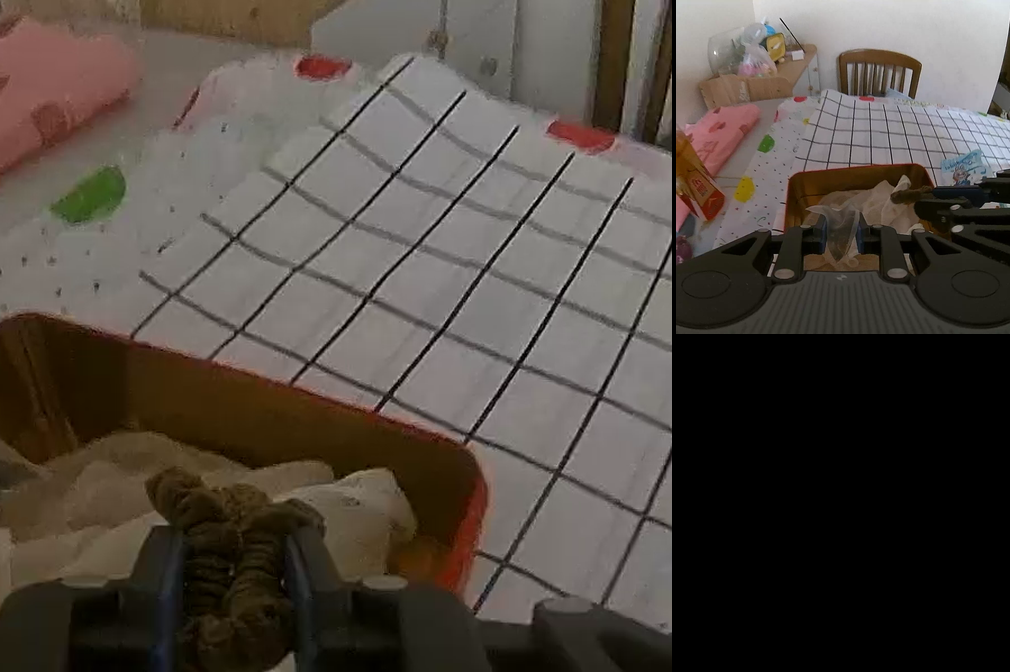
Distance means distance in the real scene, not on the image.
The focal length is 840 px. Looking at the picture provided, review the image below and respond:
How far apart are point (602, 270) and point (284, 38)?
1.064 ft

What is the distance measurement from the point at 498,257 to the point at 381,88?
13.6cm

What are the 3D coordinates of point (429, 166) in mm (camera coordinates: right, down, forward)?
(53, -94, 458)

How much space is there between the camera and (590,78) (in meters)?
1.101

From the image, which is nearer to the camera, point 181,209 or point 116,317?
point 116,317

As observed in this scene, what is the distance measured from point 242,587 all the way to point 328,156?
1.141ft

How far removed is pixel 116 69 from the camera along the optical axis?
51.5 centimetres

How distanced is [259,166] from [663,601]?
319 mm

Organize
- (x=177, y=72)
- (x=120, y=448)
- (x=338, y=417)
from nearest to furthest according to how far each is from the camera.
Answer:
(x=338, y=417)
(x=120, y=448)
(x=177, y=72)

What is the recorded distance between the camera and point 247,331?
0.370 meters

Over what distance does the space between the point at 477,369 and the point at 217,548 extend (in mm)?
235

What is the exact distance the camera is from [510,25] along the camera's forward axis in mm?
1073

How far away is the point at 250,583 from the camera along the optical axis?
125mm

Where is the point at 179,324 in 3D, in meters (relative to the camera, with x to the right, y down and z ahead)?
(-0.070, -0.005, 0.372)

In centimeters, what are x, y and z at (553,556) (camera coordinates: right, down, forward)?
(7.8, 7.7, 28.4)

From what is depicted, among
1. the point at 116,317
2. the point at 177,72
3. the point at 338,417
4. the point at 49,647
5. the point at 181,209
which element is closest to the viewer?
the point at 49,647

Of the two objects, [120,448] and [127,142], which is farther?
[127,142]

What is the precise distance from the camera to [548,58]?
1.126m

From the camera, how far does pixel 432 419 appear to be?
33.2cm

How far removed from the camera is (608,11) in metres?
0.978

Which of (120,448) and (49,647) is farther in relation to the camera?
(120,448)

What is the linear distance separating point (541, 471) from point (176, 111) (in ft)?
1.119

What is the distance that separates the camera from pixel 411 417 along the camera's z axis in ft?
1.093
